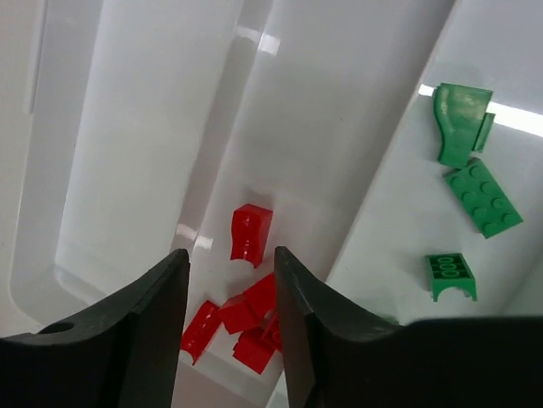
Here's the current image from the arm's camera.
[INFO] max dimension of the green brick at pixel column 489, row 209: 1.2 inches
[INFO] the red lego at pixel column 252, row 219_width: 0.8 inches
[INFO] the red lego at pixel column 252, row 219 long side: 1.2 inches
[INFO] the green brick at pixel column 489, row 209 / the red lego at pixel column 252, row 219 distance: 4.3 inches
